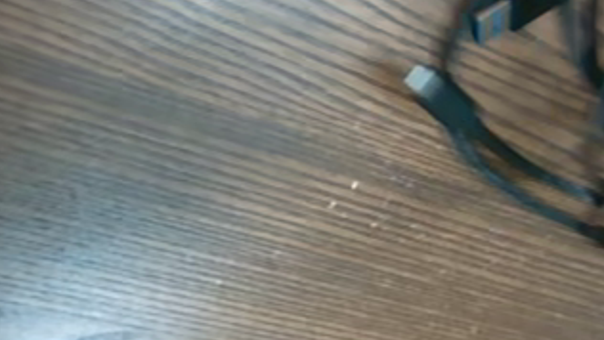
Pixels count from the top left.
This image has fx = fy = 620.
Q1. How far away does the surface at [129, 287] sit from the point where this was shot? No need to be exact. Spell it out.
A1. two hundred nineteen millimetres

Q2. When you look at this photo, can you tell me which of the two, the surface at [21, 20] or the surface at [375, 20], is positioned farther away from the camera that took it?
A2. the surface at [375, 20]

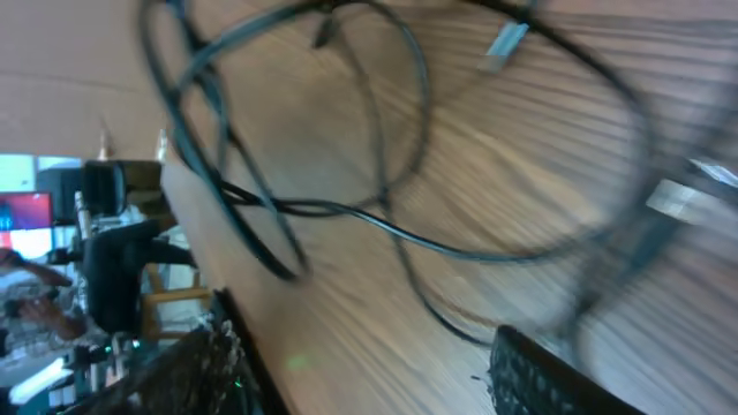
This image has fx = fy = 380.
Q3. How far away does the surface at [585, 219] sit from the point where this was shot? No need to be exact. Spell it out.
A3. one hundred eighty-two millimetres

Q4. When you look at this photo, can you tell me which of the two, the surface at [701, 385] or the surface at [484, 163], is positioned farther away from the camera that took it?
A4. the surface at [484, 163]

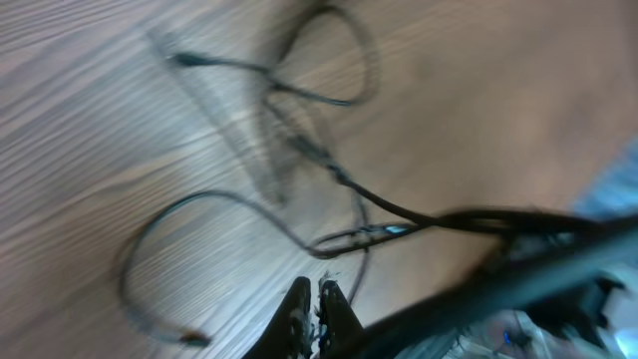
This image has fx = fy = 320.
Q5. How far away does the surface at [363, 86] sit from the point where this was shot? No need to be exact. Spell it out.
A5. four hundred millimetres

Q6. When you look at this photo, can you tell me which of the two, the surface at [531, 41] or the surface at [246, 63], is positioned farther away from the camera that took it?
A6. the surface at [531, 41]

